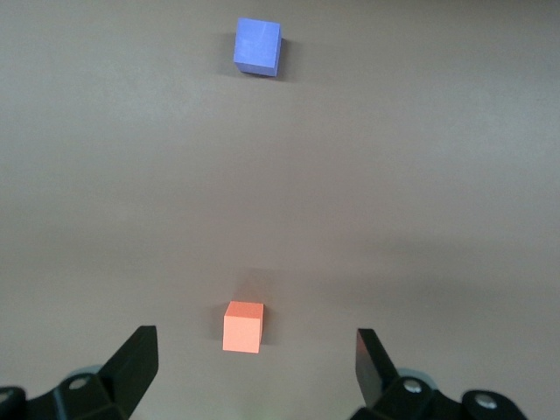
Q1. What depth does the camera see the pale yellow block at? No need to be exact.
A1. Pale yellow block not found.

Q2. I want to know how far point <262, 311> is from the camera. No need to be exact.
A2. 594 mm.

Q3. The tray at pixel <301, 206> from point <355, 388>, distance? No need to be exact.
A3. Not in the image.

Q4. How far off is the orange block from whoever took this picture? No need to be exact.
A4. 561 mm.

